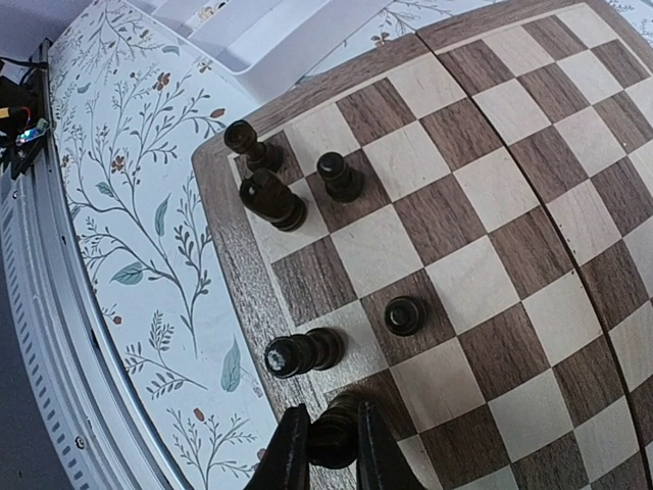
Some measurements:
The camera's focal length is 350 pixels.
I'm wondering how far the surface at (363, 147) is from the surface at (321, 44). Measure in cm.

Roughly 9.1 centimeters.

Which one is more distant from the lens: the surface at (338, 338) or the surface at (180, 56)?

The surface at (180, 56) is deeper.

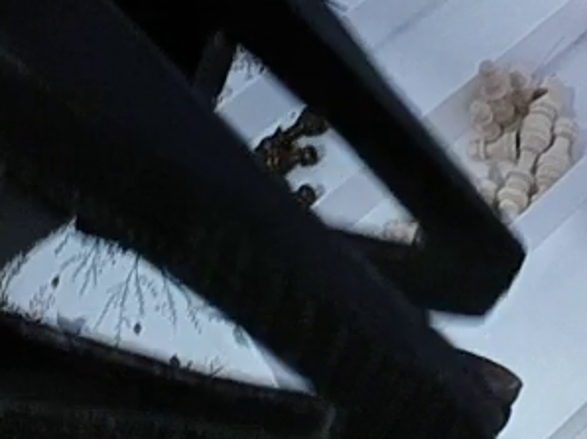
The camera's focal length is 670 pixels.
I'm wondering how far the surface at (142, 390) is from the surface at (385, 113). Measure in cm.

Roughly 4.4 centimeters.

Which one is more distant from the lens: the surface at (142, 390) or the surface at (463, 341)?

The surface at (463, 341) is deeper.

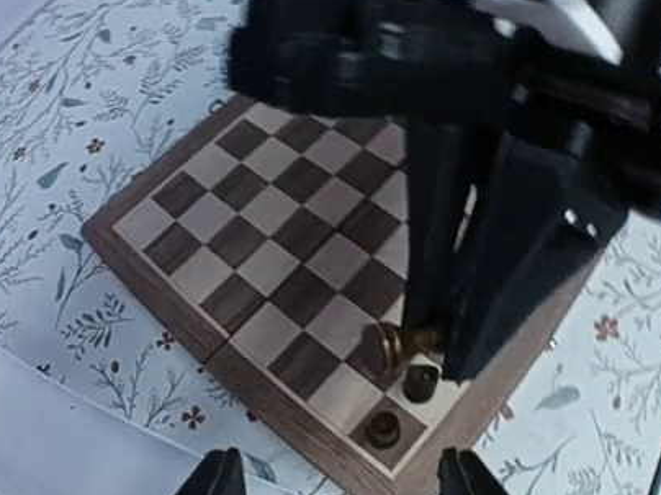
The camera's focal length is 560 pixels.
I'm wondering how far the surface at (241, 441) is from the surface at (586, 232). Measure in cm.

Roughly 23.1 centimeters.

Which one is more distant from the lens: the surface at (375, 41) or the surface at (234, 414)?

The surface at (234, 414) is deeper.

